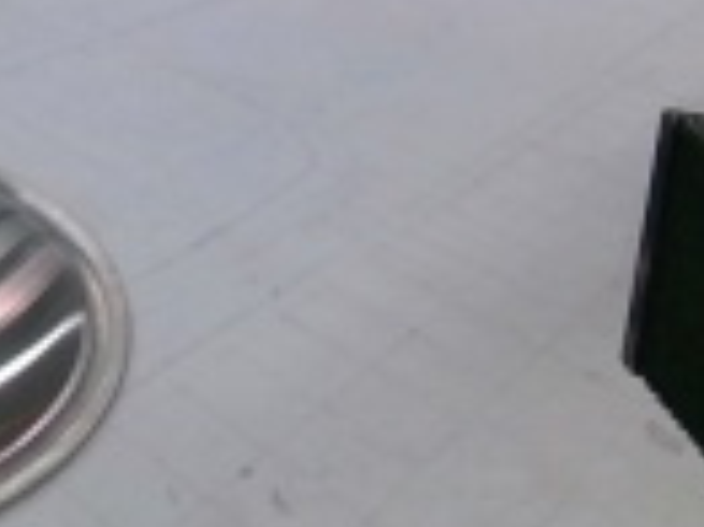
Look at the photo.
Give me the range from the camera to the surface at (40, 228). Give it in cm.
About 28.5 cm.
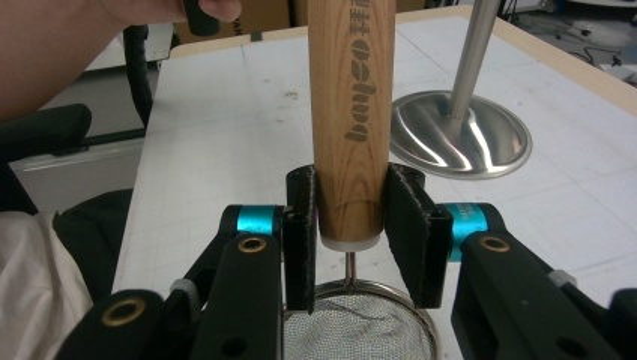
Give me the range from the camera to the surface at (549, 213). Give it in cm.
About 25.6 cm.
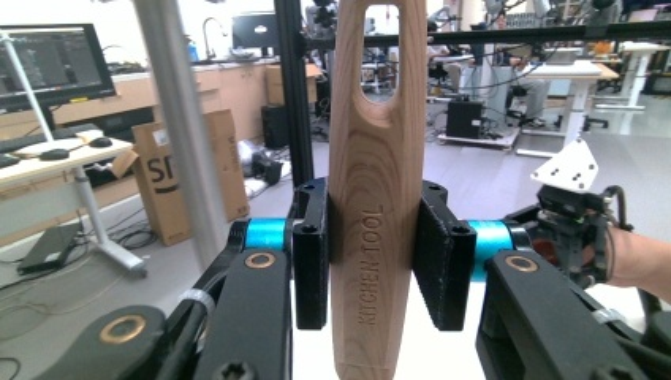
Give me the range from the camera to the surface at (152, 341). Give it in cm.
About 5.1 cm.
